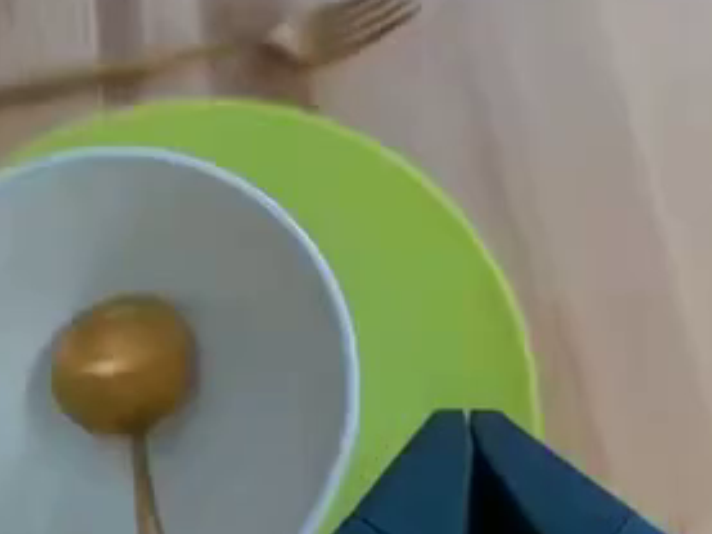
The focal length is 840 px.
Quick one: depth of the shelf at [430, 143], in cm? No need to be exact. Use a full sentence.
I don't see a shelf.

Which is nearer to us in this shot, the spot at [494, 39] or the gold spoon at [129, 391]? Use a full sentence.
Weighing the spot at [494, 39] against the gold spoon at [129, 391] for camera distance, the nearer is the gold spoon at [129, 391].

